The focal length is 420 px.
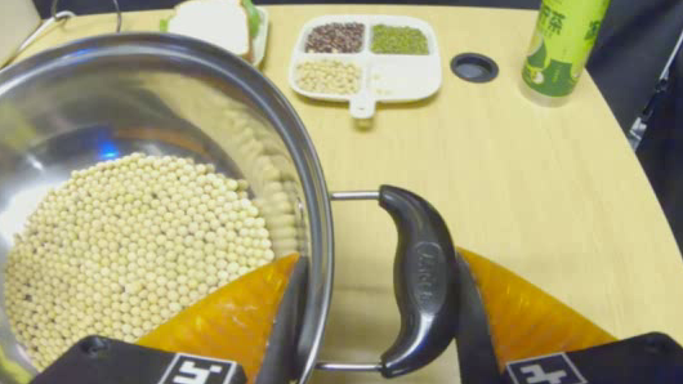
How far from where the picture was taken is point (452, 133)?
368 millimetres

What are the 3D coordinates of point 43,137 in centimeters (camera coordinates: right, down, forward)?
(-20.6, -2.7, 23.0)

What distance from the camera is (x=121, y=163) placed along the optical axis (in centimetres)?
24.4

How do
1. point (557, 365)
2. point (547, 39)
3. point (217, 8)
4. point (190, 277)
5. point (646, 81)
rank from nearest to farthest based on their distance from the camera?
point (557, 365) → point (190, 277) → point (547, 39) → point (217, 8) → point (646, 81)

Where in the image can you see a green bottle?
[566,17]

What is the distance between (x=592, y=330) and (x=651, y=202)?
29.9 cm

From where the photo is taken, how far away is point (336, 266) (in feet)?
0.99

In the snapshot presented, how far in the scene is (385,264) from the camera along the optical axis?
0.979 ft

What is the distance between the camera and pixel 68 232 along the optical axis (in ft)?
0.71

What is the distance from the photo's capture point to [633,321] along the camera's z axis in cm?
24.3

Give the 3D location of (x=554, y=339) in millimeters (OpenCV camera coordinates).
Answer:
(51, 46, 89)

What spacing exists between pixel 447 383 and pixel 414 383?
2.1 cm

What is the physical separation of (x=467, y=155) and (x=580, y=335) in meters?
0.28

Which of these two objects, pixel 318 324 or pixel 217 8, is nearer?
pixel 318 324

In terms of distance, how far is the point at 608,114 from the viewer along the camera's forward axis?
36.4 centimetres

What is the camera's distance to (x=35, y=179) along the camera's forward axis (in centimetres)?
23.1

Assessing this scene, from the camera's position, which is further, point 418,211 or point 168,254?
point 168,254

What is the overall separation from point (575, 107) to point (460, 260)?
0.33 metres
